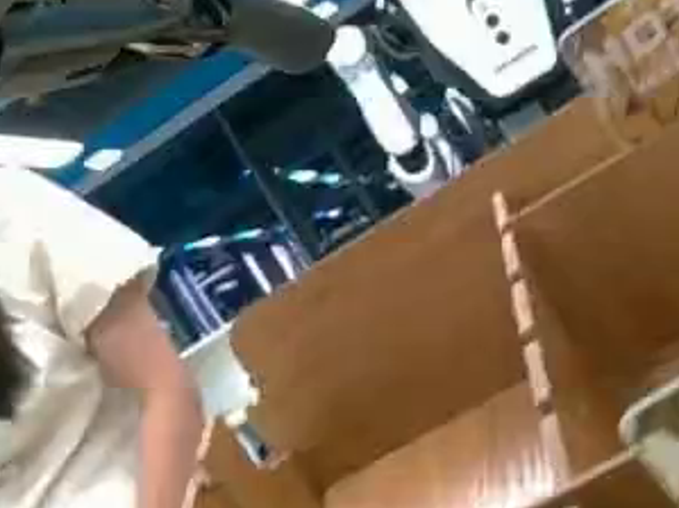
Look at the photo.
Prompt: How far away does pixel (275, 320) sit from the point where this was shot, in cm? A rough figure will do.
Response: around 28 cm

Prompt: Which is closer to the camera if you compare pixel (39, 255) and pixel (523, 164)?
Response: pixel (523, 164)

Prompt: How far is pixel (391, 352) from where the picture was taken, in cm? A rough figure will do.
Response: around 28 cm

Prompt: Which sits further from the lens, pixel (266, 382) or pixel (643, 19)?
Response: pixel (266, 382)

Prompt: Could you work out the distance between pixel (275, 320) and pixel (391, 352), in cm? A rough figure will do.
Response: around 3 cm

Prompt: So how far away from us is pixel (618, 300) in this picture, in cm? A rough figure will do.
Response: around 24 cm

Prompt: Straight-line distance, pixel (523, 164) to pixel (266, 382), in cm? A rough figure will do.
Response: around 10 cm

